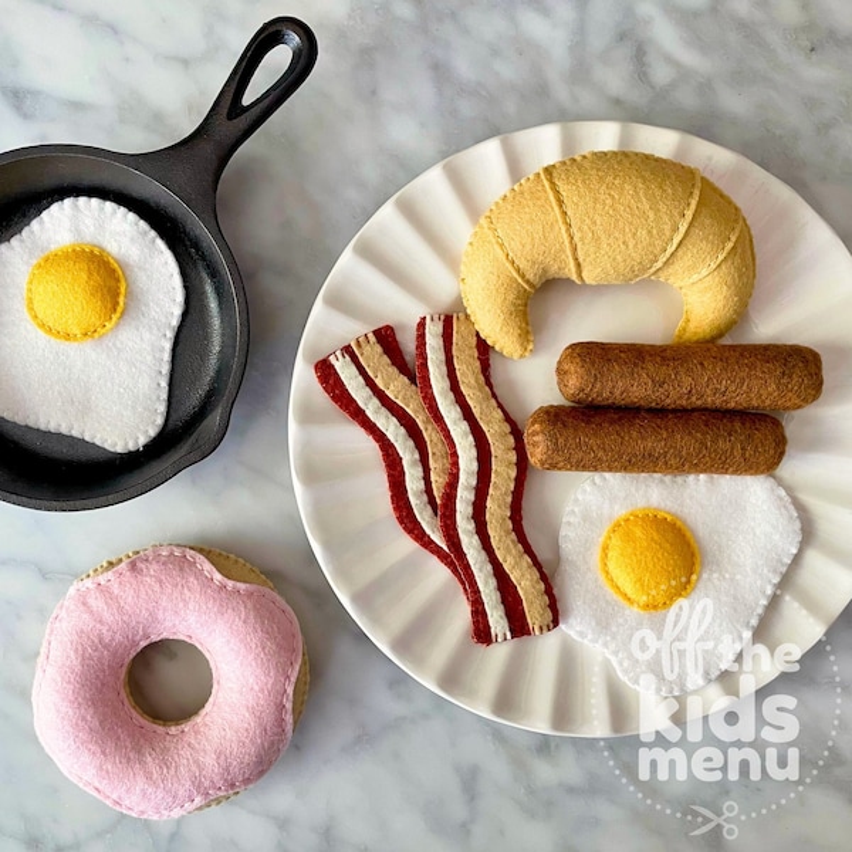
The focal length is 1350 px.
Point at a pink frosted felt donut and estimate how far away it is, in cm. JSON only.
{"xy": [146, 743], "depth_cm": 50.4}
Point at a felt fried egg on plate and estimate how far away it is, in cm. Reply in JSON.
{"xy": [672, 570], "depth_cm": 49.7}
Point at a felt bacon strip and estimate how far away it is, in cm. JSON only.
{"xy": [482, 479], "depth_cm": 50.1}
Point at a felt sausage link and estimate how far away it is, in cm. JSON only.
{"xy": [690, 377], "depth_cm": 48.5}
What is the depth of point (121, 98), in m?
0.54
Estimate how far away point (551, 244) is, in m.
0.48
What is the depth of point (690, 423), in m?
0.49
